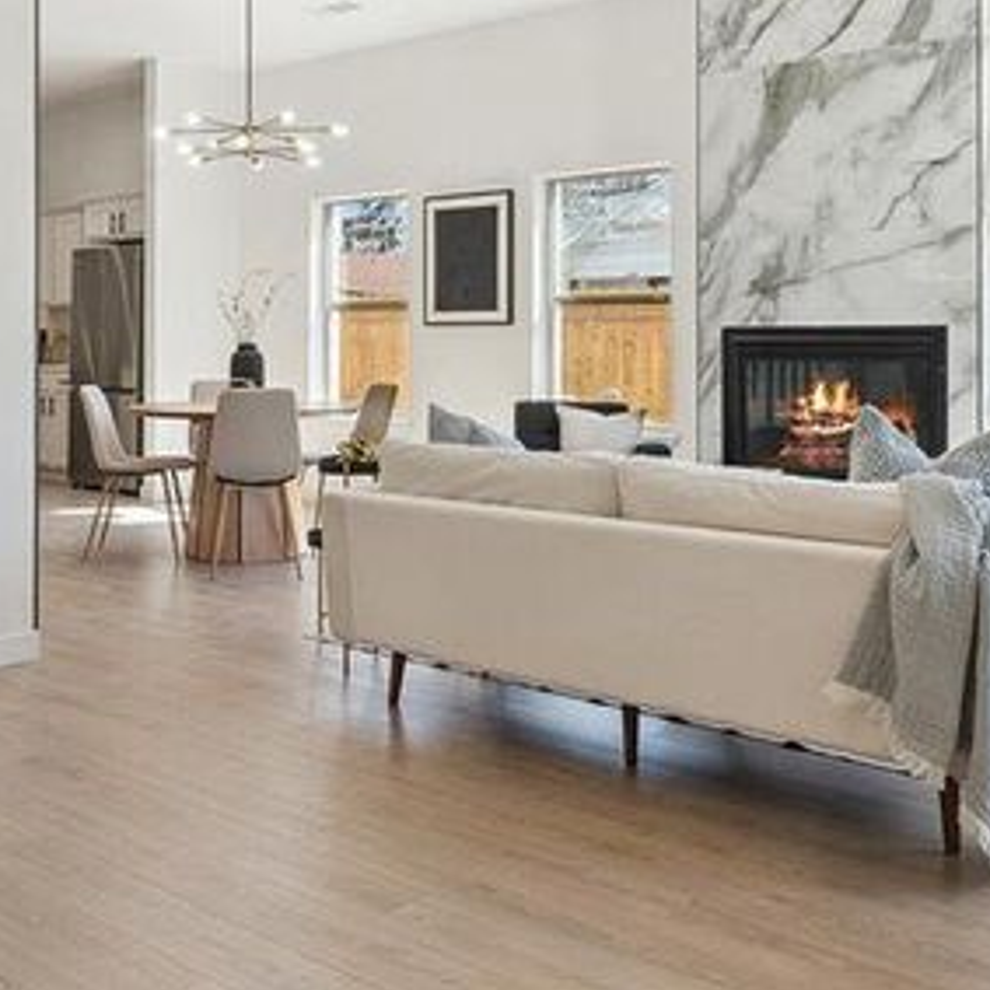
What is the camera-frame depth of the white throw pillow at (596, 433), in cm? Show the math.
Edge pixels: (559, 425), (643, 433)
True size across the view ~ 34.5 cm
Apparent size = sqrt((643 - 559)**2 + (433 - 425)**2) = 84 px
Focal length ~ 1380 px
Distance from the camera = focal length * true size / apparent size = 1380 * 34.5 / 84 = 566.8 cm
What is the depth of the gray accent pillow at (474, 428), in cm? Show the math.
Edge pixels: (426, 435), (525, 448)
True size across the view ~ 31.7 cm
Apparent size = sqrt((525 - 426)**2 + (448 - 435)**2) = 100 px
Distance from the camera = focal length * true size / apparent size = 1380 * 31.7 / 100 = 437.5 cm
